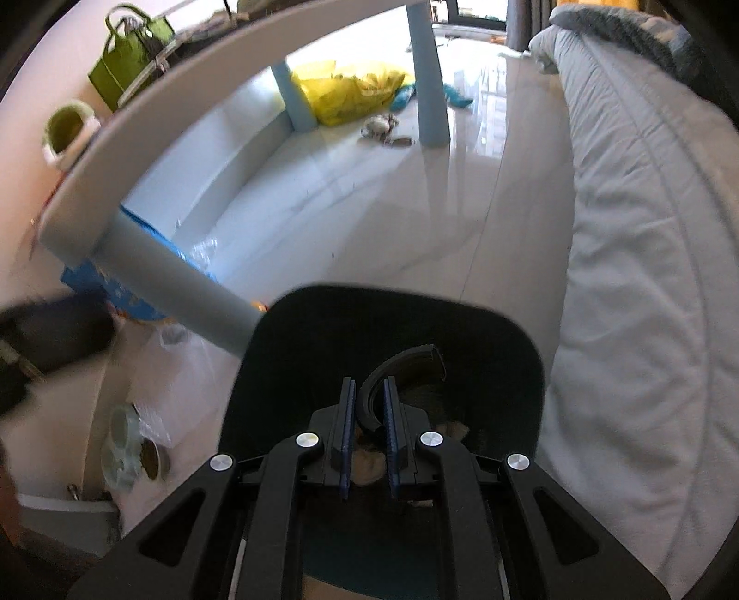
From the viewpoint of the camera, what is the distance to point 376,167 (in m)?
0.652

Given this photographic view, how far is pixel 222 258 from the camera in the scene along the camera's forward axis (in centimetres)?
65.1

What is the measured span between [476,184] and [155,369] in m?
0.902

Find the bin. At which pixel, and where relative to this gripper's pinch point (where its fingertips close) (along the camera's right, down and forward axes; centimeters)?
(295,323), offset (-6.4, -2.6, 10.9)

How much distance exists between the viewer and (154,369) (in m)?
0.560

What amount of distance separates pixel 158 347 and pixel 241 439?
0.574 m

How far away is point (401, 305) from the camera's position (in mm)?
208

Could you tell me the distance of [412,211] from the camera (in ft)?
1.891

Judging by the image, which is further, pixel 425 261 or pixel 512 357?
pixel 425 261

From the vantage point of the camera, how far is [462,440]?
0.340m

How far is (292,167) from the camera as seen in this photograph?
72.8cm

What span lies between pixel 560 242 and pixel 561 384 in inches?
16.81

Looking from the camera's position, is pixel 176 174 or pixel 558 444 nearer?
pixel 558 444

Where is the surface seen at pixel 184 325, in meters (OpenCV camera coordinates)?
(-0.184, 0.013, 0.240)

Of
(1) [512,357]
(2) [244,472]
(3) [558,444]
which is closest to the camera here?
(2) [244,472]

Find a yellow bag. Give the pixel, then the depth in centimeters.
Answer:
(351, 87), 67.3 centimeters

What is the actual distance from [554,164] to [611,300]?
0.637m

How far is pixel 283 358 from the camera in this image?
0.248m

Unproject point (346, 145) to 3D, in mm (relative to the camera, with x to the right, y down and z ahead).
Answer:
(-65, -478, 716)
